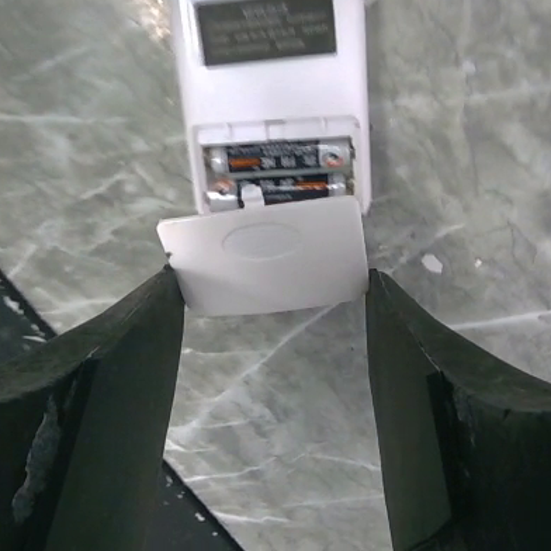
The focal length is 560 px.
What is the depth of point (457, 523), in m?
0.069
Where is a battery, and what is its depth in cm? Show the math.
Pixel: (274, 155)
Edges: (208, 160), (351, 152)
Span in pixels = √((351 − 208)² + (160 − 152)²) = 143 px
Actual span ≈ 4.2 cm
Depth = focal length × actual span / span in pixels = 560 × 4.2 / 143 = 16.4 cm
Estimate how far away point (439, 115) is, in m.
0.172
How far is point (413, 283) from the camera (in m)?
0.192
